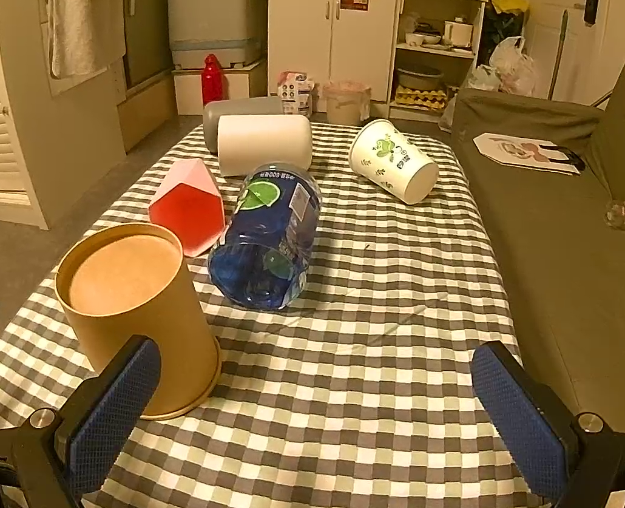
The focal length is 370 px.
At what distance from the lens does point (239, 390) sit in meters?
0.215

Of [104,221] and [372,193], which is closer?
[104,221]

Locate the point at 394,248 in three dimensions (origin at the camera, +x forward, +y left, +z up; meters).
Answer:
(0.321, -0.071, 0.004)

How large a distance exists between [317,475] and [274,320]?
0.115m

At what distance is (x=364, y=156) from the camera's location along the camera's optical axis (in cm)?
38.5

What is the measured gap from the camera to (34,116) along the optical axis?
962 millimetres

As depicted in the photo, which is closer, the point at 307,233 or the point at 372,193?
the point at 307,233

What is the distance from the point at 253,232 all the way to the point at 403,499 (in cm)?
18.2

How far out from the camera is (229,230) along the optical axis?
9.41 inches

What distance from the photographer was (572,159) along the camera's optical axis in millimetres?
976

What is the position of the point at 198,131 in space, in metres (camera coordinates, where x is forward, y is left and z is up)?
(0.534, 0.175, 0.186)

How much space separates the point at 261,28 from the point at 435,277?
2.081 meters

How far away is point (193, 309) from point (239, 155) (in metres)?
0.237

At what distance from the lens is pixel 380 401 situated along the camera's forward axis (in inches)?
8.33

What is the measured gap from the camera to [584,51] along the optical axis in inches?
43.81

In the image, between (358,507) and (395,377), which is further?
(395,377)

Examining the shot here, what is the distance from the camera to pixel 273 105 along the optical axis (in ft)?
1.439

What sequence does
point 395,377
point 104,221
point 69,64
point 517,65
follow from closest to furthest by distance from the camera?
1. point 395,377
2. point 104,221
3. point 69,64
4. point 517,65

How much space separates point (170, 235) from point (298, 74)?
1908mm

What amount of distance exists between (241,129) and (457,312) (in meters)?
0.280

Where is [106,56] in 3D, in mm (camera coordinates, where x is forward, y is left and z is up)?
(1228, 866, 804)

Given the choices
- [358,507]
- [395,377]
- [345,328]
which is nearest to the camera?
[358,507]

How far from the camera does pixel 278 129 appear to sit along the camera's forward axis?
384 mm
